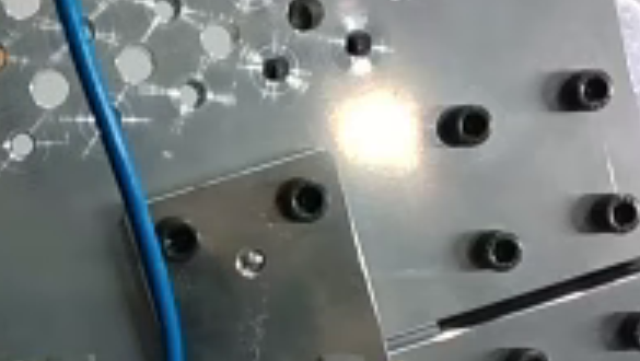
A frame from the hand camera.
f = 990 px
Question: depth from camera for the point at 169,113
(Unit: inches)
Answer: Around 8.8 inches

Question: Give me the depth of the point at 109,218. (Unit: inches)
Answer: Around 8.7 inches

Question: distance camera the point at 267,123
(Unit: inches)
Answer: Around 9.0 inches

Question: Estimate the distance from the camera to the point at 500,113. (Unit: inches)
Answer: Around 9.5 inches

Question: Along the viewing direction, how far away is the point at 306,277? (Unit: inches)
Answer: Around 8.9 inches

